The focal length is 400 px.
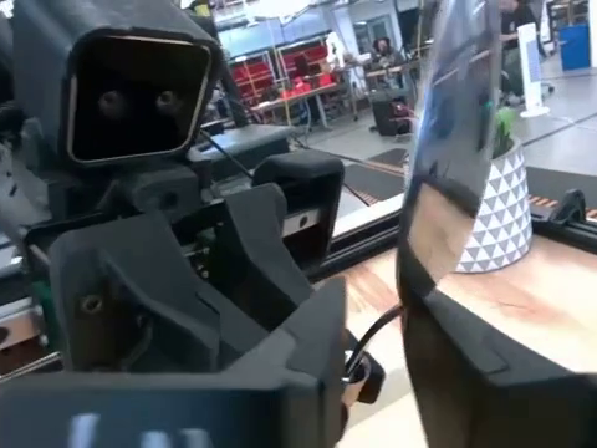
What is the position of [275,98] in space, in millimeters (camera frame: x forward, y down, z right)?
(4833, -1480, -261)

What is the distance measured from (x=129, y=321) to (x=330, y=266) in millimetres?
437

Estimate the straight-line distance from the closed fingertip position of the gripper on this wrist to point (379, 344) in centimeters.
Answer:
30.2

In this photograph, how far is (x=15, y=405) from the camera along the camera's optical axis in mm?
36

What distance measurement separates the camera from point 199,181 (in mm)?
156

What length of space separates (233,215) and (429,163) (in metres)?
0.092

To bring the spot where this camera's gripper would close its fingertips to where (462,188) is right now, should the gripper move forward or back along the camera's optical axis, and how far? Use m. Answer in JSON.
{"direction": "back", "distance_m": 0.036}

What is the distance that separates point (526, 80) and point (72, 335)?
194.42 inches

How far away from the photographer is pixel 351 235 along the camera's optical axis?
0.597m

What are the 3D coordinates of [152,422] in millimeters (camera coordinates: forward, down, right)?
(36, 17, -13)

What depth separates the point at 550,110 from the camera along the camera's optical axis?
4.034 m

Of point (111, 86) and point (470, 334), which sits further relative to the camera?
point (111, 86)

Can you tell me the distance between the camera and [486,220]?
0.410 meters

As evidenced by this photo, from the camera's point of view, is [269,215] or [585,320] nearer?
[269,215]

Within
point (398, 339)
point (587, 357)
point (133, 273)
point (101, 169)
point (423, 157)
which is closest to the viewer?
point (423, 157)

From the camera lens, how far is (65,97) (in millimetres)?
121

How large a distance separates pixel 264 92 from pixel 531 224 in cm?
466.3

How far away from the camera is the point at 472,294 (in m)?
0.409

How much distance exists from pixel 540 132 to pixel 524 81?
2.950ft

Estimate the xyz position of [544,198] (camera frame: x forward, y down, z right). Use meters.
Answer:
(2.388, -0.160, 1.534)

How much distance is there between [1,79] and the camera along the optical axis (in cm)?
16.2

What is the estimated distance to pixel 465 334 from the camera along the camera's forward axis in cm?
6.9

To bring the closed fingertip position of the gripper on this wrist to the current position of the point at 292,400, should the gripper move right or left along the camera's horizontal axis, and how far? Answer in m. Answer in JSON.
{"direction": "left", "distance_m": 0.020}

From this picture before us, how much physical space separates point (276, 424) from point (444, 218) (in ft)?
0.165

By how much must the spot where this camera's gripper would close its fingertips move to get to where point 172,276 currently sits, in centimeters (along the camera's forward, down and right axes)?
(0.9, -0.5, -5.5)

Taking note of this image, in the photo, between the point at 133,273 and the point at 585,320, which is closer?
the point at 133,273

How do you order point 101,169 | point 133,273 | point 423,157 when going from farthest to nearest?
point 101,169 > point 133,273 > point 423,157
